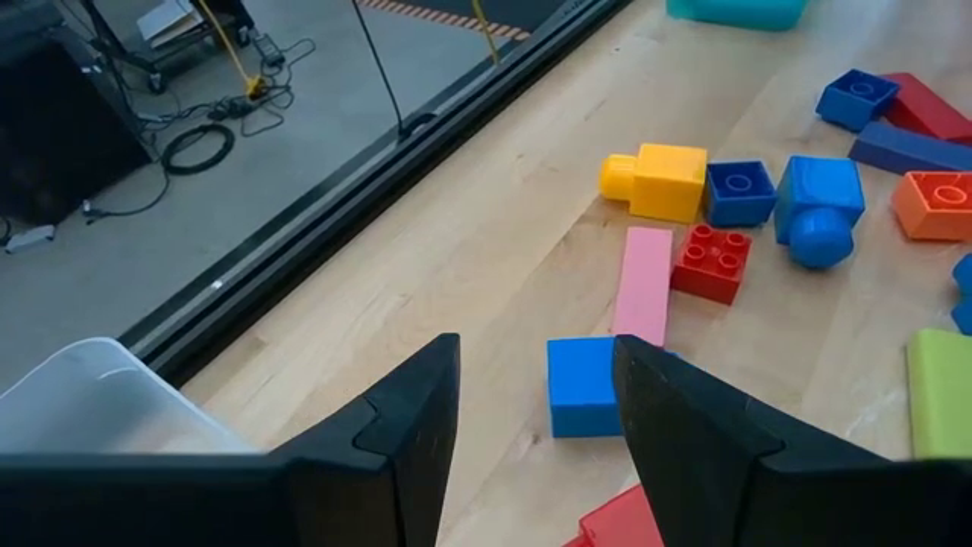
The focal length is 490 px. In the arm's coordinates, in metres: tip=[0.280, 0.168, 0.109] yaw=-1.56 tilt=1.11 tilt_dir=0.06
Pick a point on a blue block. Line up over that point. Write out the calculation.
Blue block: pixel (585, 389)
Spot straight below the gripper: (545, 527)
Gap right in the image ≈ 0.019 m
Gap up in the image ≈ 0.041 m
Image right, in the arm's axes = (cos(yaw), sin(yaw)) = (cos(-1.56), sin(-1.56)) = (0.011, -1.000)
Image up, in the arm's axes = (-sin(yaw), cos(yaw)) = (1.000, 0.011)
Move = gap right × image right + gap up × image up = 0.019 × (0.011, -1.000) + 0.041 × (1.000, 0.011) = (0.041, -0.019) m
Target = tip + move = (0.280, 0.168) + (0.041, -0.019) = (0.321, 0.149) m
Length of the move = √(0.041² + (-0.019)²) = 0.045 m
Lined up before moving (within 0.02 m)? 0.045 ≥ 0.02, so no
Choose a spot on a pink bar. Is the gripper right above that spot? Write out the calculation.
Pink bar: pixel (646, 284)
Spot straight below the gripper: (545, 527)
Gap right in the image ≈ 0.058 m
Gap up in the image ≈ 0.104 m
Image right, in the arm's axes = (cos(yaw), sin(yaw)) = (cos(-1.56), sin(-1.56)) = (0.011, -1.000)
Image up, in the arm's axes = (-sin(yaw), cos(yaw)) = (1.000, 0.011)
Move = gap right × image right + gap up × image up = 0.058 × (0.011, -1.000) + 0.104 × (1.000, 0.011) = (0.105, -0.057) m
Target = tip + move = (0.280, 0.168) + (0.105, -0.057) = (0.385, 0.111) m
Length of the move = √(0.105² + (-0.057)²) = 0.119 m
Lined up (within 0.02 m)? 0.119 ≥ 0.02, so no
